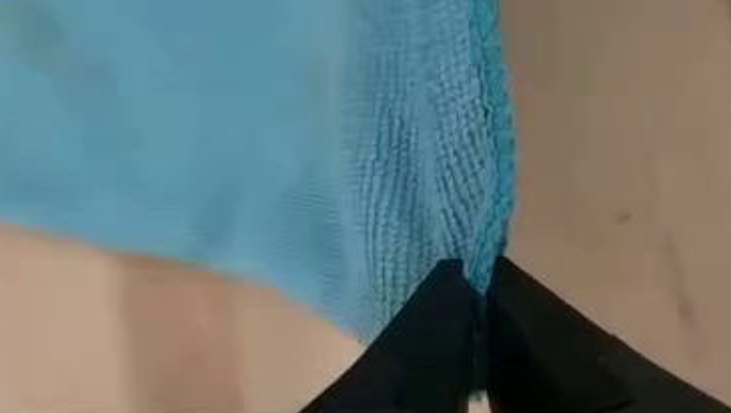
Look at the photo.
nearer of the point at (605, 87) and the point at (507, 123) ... The point at (507, 123).
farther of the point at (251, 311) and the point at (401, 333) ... The point at (251, 311).
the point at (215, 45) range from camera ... 226 millimetres.
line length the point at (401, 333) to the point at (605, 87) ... 125 millimetres.
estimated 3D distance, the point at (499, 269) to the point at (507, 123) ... 28 millimetres.
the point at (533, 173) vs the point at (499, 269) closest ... The point at (499, 269).
